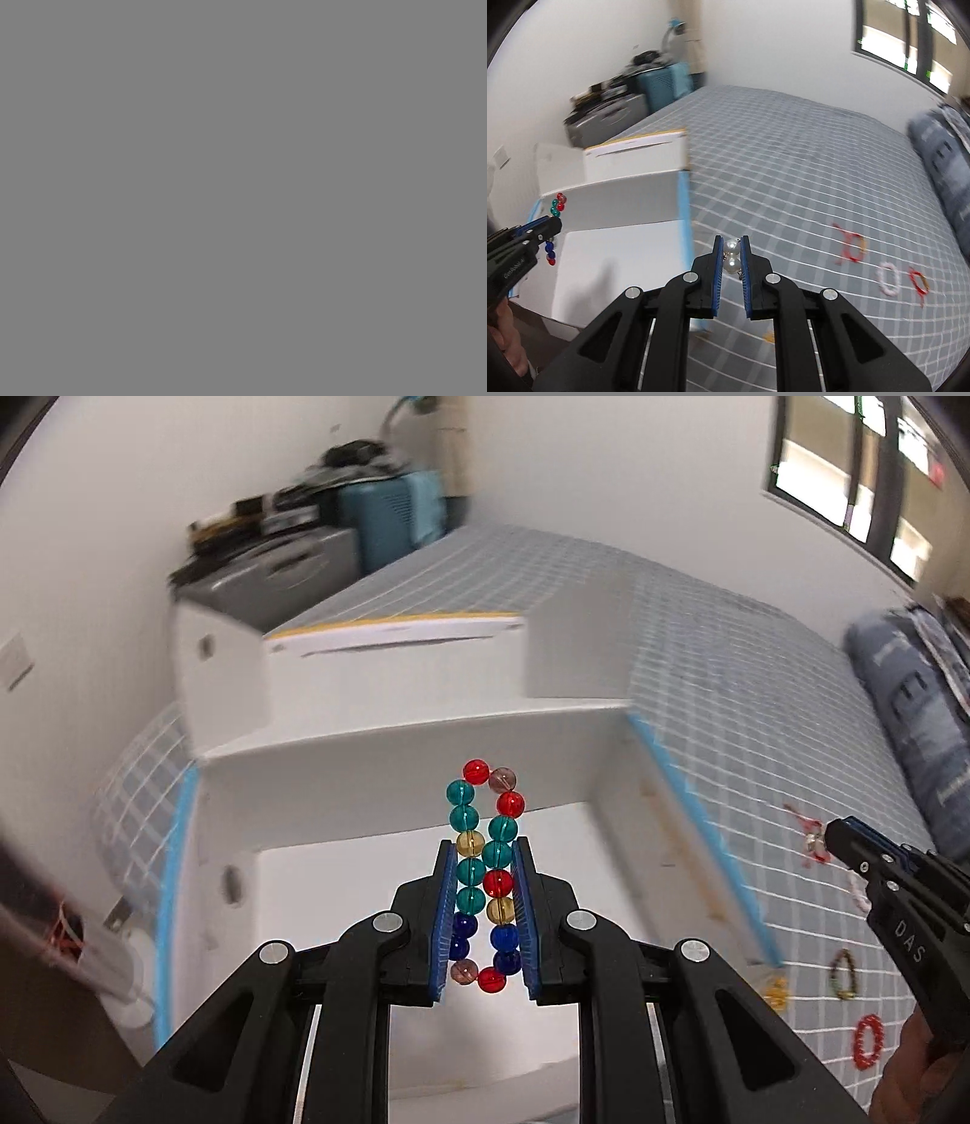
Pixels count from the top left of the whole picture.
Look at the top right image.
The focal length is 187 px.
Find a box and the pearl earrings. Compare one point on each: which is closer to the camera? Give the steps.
Box: at (622, 211), depth ≈ 31.3 cm
Pearl earrings: at (731, 256), depth ≈ 11.5 cm
Comparison: 11.5 < 31.3
Closer: pearl earrings
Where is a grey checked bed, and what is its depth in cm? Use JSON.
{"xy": [789, 169], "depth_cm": 51.9}
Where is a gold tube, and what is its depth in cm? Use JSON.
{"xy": [852, 245], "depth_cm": 31.6}
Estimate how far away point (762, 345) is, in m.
0.197
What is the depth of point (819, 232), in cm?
34.6
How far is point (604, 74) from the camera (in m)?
0.718
